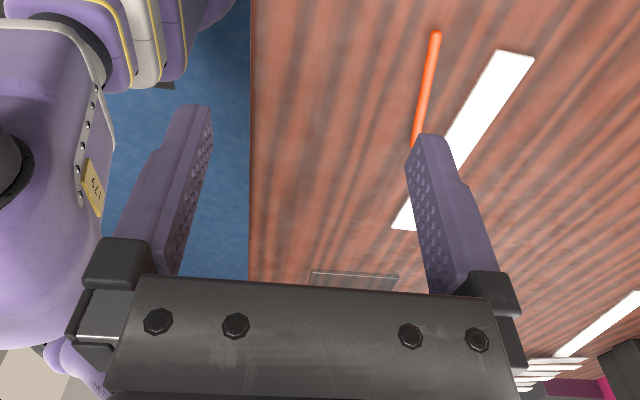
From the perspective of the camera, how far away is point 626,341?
114.8cm

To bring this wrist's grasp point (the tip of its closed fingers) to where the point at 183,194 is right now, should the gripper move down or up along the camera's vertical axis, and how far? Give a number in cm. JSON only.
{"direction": "down", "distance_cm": 2.0}

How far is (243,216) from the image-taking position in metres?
1.919

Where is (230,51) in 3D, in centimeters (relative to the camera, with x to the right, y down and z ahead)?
(-29.8, -49.5, 123.6)

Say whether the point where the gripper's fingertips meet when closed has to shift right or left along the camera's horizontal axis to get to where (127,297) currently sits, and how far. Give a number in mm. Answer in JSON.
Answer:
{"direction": "left", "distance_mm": 36}

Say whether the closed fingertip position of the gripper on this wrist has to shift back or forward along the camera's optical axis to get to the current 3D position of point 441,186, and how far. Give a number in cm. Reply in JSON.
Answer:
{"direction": "back", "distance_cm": 1.8}

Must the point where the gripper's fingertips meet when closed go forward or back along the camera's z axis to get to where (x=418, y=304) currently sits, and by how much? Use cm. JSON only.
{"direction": "back", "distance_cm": 5.6}

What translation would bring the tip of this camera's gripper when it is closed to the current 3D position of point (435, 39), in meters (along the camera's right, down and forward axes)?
(0.128, -0.154, 0.277)

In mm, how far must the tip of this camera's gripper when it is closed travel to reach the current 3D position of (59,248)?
304

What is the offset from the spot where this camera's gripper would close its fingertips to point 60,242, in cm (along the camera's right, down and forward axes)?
(-22.4, 5.9, 19.5)

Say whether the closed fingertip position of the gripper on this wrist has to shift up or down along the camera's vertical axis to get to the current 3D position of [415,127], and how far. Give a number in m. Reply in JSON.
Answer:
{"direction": "up", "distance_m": 0.076}

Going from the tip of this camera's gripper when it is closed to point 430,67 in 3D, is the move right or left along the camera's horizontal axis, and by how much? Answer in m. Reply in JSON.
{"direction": "right", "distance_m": 0.130}

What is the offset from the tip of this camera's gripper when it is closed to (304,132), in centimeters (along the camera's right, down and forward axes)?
(-2.0, -7.3, 39.1)

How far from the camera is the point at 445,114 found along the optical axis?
0.498 metres

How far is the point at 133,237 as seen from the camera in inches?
3.27

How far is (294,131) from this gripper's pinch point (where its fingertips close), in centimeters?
39.8

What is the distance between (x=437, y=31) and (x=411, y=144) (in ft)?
0.524

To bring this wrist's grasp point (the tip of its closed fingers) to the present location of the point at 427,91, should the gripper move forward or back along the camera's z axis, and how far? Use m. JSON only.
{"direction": "forward", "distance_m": 0.327}
